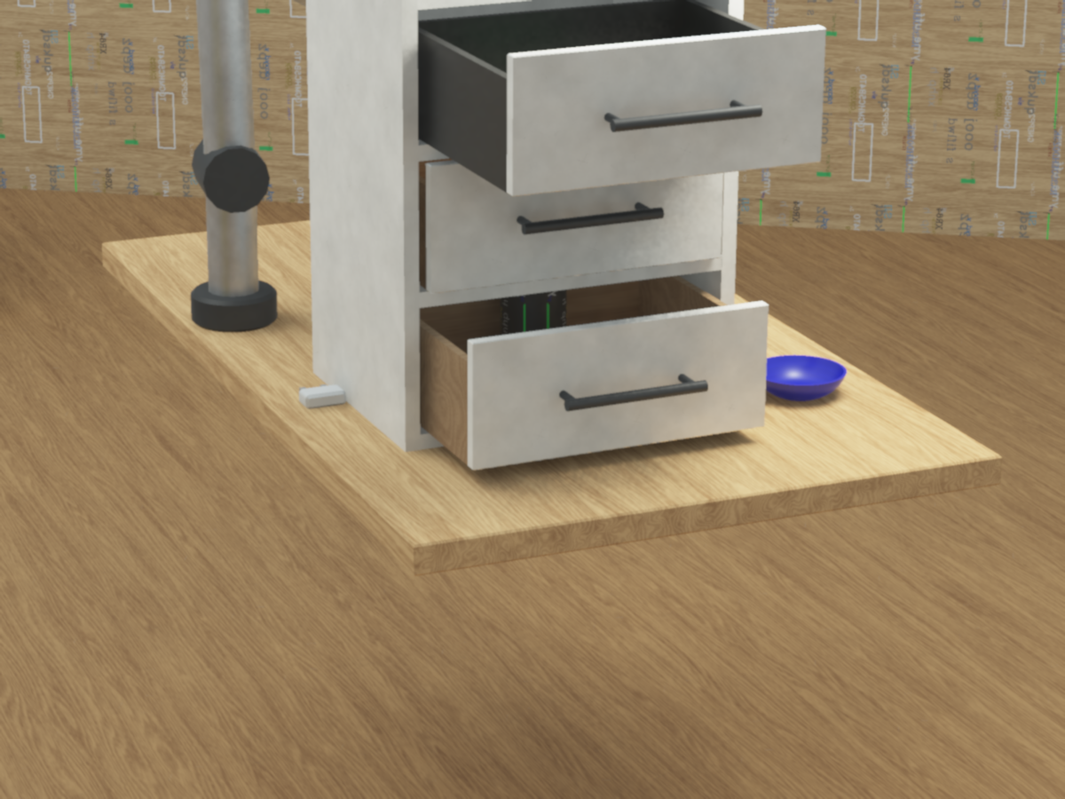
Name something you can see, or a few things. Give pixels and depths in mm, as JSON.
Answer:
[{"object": "charger", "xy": [322, 396], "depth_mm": 2949}]

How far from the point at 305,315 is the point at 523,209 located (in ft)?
1.66

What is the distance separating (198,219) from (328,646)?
6.850ft

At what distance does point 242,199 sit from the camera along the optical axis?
313.7 centimetres

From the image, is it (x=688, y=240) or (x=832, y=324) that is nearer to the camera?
(x=688, y=240)

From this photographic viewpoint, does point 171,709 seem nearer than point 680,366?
No

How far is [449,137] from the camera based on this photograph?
106.21 inches

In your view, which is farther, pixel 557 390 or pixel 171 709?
pixel 171 709

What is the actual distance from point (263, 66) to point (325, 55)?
3.07m

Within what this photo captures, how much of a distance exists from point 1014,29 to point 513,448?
10.353 feet

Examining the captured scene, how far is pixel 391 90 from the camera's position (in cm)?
274.7

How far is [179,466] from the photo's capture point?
4.59 metres

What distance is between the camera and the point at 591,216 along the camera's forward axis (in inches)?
109.95

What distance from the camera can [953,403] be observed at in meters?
4.89

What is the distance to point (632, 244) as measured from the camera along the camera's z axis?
9.372 feet

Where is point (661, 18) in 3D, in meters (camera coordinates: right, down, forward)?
(0.124, -0.366, 2.875)

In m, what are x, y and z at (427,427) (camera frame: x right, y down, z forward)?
(-0.100, 0.027, 2.845)

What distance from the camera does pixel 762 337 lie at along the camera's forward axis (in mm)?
2831
